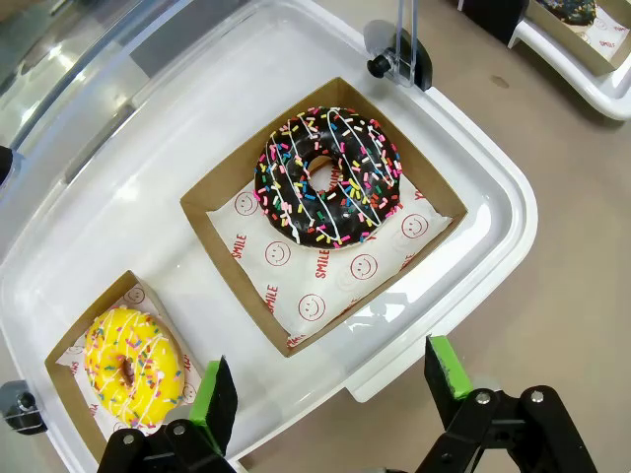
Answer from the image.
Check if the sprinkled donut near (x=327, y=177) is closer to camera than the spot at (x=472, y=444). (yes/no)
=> No
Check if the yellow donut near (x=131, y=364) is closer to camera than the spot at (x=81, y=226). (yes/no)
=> Yes
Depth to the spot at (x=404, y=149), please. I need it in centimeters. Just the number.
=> 22.2
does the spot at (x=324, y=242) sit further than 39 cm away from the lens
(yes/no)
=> No
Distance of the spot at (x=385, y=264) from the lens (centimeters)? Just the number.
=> 22.4
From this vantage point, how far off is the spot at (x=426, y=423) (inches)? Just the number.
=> 8.8
